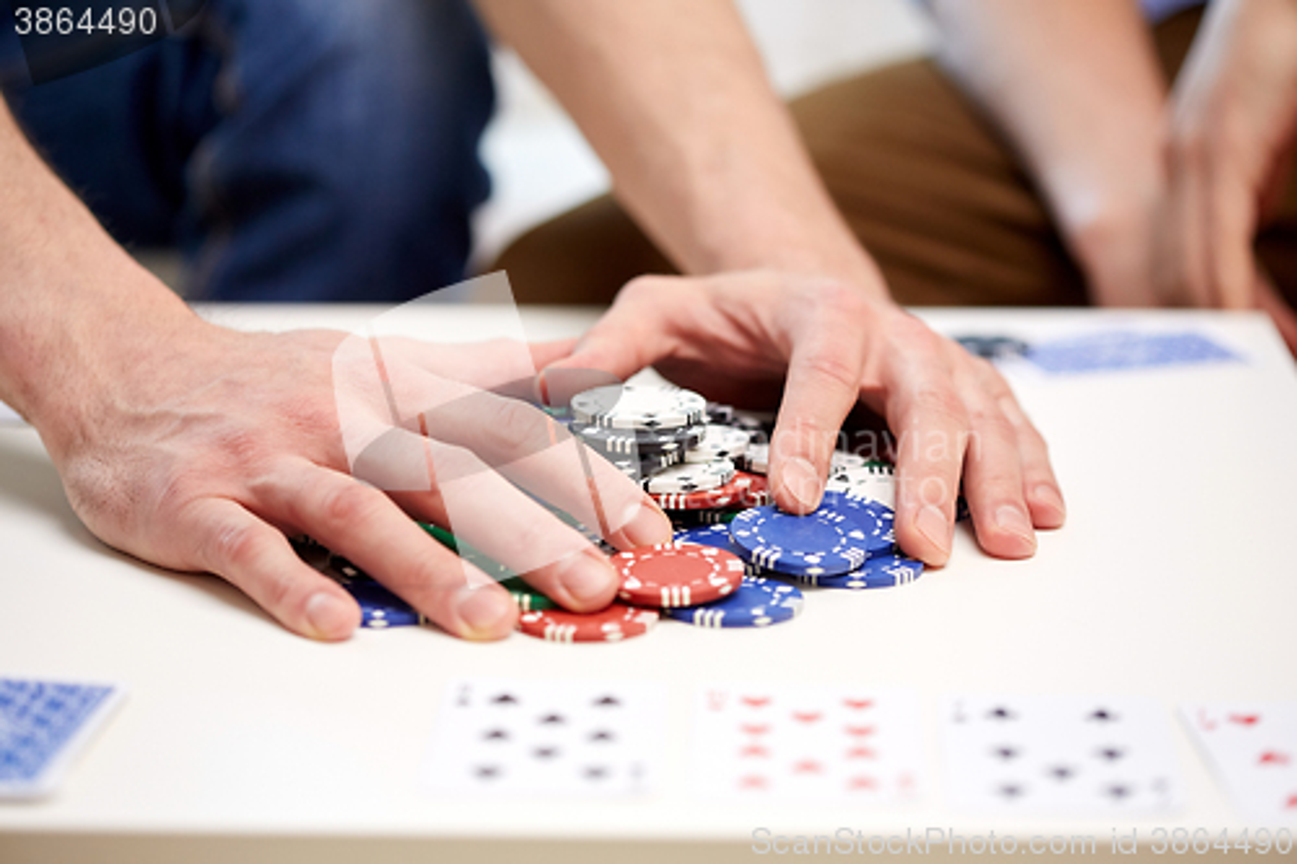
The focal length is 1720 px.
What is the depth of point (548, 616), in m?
0.463
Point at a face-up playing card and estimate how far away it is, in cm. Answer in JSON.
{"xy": [1059, 756], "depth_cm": 40.8}
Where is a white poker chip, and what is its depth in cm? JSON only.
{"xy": [639, 406], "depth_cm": 53.2}
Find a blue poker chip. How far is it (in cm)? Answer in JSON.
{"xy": [813, 538], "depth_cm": 49.2}
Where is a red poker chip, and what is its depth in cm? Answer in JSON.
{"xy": [587, 624], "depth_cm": 45.9}
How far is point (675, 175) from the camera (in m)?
0.723
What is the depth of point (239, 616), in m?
0.472
